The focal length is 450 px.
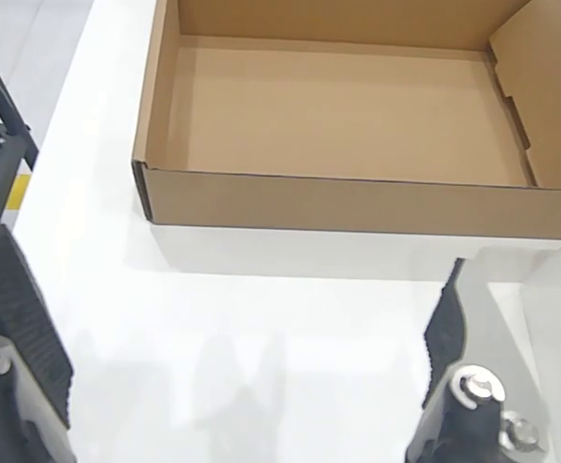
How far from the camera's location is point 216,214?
0.29 metres

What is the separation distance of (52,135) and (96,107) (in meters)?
0.04

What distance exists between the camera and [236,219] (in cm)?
29.4

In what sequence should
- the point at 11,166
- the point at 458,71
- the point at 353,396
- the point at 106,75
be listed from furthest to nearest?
the point at 11,166, the point at 458,71, the point at 106,75, the point at 353,396

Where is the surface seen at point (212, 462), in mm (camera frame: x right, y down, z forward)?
(-36, 125, 233)

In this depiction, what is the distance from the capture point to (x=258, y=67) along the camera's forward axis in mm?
386

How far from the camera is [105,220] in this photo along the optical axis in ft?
0.95

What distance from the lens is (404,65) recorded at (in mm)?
418

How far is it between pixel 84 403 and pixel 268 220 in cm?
15.9

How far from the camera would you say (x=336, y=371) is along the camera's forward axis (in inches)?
10.63

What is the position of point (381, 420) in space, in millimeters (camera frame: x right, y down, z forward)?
(58, 108, 261)

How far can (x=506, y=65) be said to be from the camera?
41.4 cm

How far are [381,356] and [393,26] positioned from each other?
0.953 feet

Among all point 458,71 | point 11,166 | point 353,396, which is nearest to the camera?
point 353,396

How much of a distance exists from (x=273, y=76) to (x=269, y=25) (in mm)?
48

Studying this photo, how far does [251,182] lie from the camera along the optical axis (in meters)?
0.26

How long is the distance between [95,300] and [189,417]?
0.300 ft

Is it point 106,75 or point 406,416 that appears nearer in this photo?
point 406,416

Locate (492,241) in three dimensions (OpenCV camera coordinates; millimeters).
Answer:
(147, 7, 334)

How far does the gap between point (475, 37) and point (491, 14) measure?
0.02 meters

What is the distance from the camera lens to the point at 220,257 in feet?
0.96

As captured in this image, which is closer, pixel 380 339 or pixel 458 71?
pixel 380 339

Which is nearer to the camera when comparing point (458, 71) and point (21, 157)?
point (458, 71)
